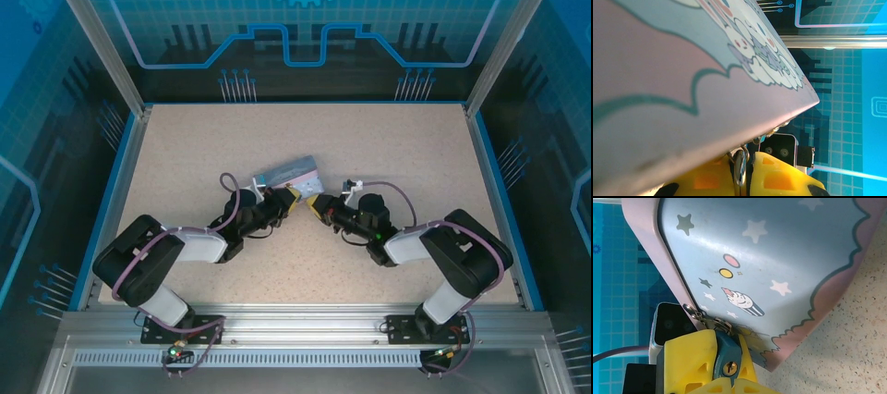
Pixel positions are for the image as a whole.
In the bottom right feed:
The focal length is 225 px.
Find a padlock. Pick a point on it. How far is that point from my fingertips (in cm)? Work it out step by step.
Where the fingertips would meet: pixel (734, 390), depth ≈ 9.3 cm
Padlock: pixel (725, 356), depth ≈ 11.3 cm
Ahead = object depth − fingertip depth = 11.3 − 9.3 = 2.0 cm
Right of the fingertips ≈ -0.4 cm
Down from the fingertips ≈ -1.0 cm
Straight-line distance = √(ahead² + right² + down²) = √(2.0² + (-0.4)² + (-1.0)²) = 2.3 cm
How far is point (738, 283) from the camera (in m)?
0.078
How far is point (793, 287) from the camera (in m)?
0.064
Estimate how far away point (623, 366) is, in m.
0.664
